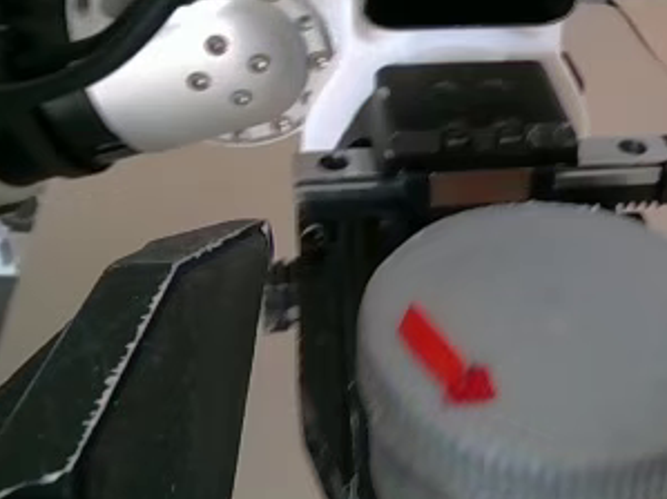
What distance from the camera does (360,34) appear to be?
6.42 inches

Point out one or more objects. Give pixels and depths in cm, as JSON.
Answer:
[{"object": "lid", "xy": [554, 339], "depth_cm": 10.2}]

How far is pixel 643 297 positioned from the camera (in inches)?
4.19

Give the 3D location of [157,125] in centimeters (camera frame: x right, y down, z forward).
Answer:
(-4.7, -3.4, 24.9)

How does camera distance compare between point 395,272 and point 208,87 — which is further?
point 208,87

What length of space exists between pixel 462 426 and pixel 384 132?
0.241ft

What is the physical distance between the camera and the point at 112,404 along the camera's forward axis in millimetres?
68

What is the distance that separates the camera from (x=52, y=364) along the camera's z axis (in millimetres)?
72

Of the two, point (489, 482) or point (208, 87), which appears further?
point (208, 87)

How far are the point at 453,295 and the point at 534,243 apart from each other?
0.049 ft

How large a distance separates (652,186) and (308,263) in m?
0.064

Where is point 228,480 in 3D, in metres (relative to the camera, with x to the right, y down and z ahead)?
(-0.010, 0.023, 0.095)

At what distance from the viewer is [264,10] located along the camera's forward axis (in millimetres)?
227

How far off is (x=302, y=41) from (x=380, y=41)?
73 millimetres

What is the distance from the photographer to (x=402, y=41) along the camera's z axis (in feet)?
0.535

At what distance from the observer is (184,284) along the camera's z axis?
0.083m

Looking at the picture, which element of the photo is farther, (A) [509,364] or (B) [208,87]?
(B) [208,87]

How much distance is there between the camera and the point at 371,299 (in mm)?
111
